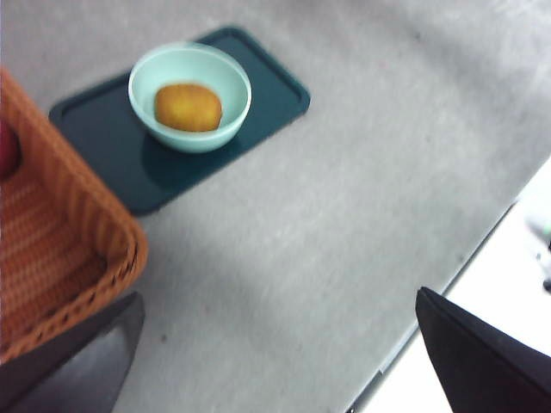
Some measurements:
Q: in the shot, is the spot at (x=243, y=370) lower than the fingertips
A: yes
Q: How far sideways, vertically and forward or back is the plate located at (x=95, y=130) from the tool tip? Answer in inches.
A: left: 7.9 in, then up: 0.0 in, then forward: 12.4 in
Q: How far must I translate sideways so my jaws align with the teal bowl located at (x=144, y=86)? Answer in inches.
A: left: 5.7 in
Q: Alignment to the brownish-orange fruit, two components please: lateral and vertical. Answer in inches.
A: left: 3.8 in, then up: 1.1 in
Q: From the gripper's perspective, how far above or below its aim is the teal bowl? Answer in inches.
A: up: 1.8 in
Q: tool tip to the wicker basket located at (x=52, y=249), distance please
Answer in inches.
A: ~12.1 in
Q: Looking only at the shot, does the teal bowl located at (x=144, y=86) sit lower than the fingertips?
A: no
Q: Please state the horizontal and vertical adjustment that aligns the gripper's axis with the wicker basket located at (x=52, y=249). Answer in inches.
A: left: 8.1 in, then down: 3.4 in
